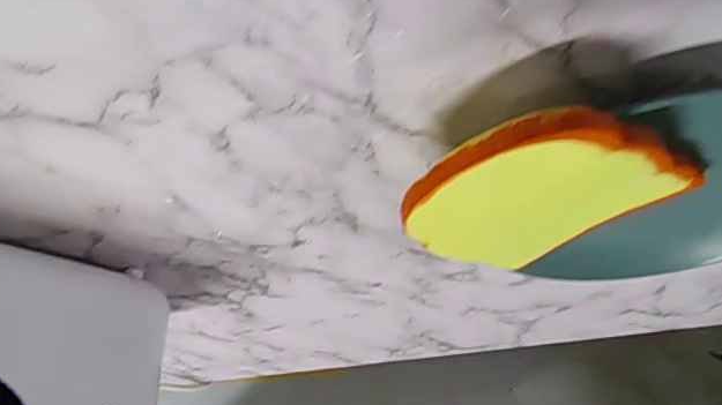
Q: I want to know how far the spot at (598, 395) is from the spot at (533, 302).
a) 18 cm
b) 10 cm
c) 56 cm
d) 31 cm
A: d)
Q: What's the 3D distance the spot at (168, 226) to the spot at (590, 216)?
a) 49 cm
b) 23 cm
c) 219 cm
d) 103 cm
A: b)
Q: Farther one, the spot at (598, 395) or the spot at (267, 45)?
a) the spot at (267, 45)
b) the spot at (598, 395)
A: b)
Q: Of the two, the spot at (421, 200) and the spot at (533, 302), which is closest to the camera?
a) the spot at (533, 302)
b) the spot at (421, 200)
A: b)
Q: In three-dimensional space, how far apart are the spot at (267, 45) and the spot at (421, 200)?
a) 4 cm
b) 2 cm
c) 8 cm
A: c)
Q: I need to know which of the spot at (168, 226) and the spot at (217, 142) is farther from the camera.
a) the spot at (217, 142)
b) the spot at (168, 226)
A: b)
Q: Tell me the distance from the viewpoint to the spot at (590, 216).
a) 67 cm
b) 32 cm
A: b)
